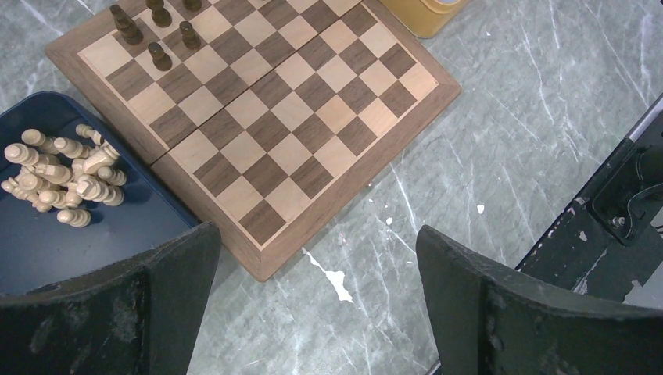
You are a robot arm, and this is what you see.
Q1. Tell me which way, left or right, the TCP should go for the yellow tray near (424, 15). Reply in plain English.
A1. The yellow tray near (424, 15) is positioned to the gripper's right.

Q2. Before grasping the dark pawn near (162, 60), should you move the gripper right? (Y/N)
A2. N.

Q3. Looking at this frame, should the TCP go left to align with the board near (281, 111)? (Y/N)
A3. Y.

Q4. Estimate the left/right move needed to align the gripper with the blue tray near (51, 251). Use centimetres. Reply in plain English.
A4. To line the gripper up with the blue tray near (51, 251), it needs to move 23.8 cm left.

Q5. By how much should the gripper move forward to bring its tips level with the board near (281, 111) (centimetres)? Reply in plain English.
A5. For the fingertips to be even with the board near (281, 111), the arm must advance 18.1 cm.

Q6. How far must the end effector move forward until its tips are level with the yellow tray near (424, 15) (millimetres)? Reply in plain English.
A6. Along the tool axis, the yellow tray near (424, 15) sits beyond the tool tip by 296 mm.

